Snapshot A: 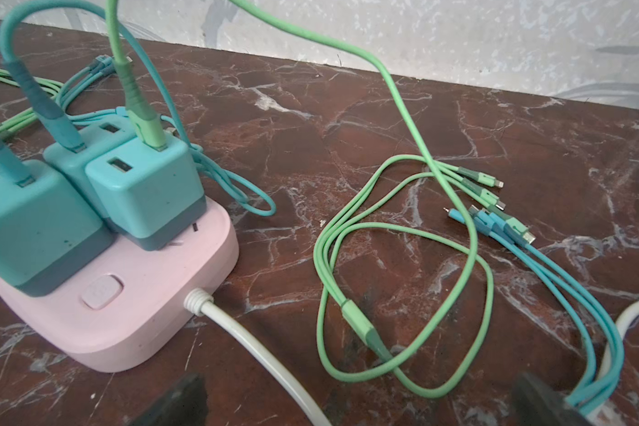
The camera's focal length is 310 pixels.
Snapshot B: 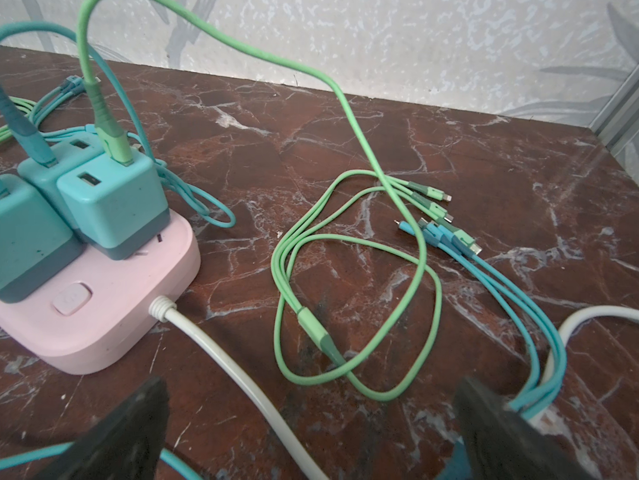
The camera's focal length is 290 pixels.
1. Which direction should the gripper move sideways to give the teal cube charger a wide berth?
right
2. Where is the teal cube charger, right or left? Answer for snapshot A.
left
